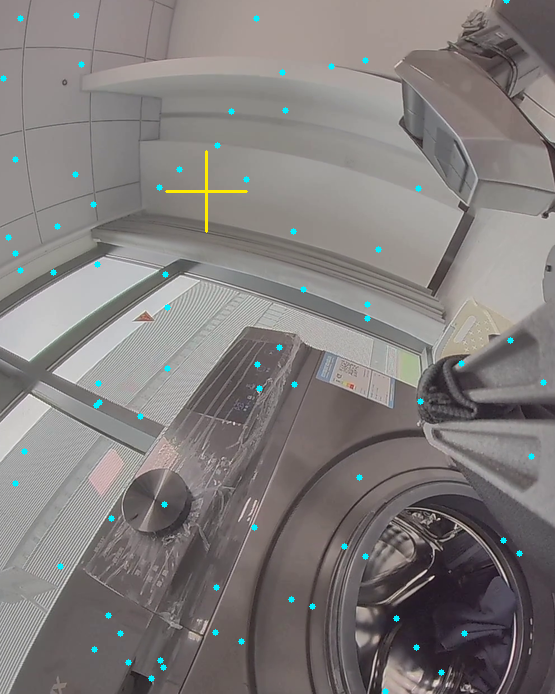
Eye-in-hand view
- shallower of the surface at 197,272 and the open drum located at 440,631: open drum located at 440,631
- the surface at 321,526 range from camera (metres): 0.23
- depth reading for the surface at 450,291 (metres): 1.99
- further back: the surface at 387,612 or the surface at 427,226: surface at 427,226
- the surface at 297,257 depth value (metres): 2.16
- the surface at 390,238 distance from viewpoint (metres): 2.24
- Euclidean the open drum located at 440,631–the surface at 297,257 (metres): 2.18
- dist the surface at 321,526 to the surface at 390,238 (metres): 2.42
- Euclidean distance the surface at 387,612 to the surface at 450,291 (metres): 2.16
